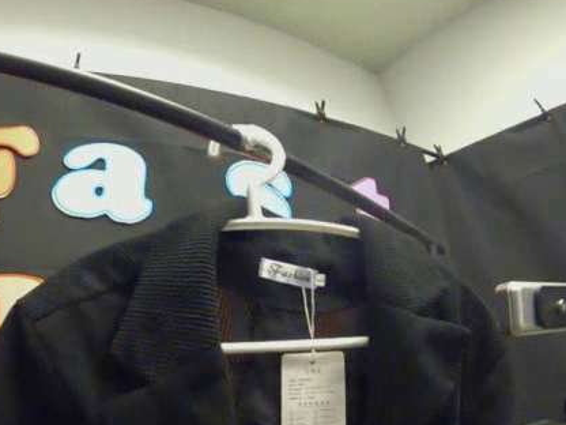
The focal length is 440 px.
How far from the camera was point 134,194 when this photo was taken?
1.051 metres

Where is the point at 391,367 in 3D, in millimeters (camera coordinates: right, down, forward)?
(79, 111, 274)

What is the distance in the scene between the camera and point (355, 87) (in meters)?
2.734

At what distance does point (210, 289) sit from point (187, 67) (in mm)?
1931

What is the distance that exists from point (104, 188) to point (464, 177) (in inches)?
42.77

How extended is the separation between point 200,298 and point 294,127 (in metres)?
1.176

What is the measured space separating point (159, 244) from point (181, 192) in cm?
85.2

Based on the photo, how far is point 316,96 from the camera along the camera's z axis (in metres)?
2.429

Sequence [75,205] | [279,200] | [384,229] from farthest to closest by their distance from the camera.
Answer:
[279,200]
[75,205]
[384,229]

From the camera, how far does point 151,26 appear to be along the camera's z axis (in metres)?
1.968

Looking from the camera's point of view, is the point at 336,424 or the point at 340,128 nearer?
the point at 336,424

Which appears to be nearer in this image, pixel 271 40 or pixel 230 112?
pixel 230 112

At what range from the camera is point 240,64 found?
2180mm

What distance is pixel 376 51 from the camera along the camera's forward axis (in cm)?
285.1

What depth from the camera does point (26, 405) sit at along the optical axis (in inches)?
8.64

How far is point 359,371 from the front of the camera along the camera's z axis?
0.292 m

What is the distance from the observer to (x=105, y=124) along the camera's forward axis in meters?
1.109

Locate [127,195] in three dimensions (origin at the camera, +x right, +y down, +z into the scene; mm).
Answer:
(-383, -55, 1039)

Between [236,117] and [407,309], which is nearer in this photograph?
[407,309]

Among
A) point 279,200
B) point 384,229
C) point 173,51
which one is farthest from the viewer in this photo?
point 173,51

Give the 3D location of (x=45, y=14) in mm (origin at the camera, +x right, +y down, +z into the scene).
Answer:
(-957, -1116, 1621)

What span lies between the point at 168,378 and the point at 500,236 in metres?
1.174
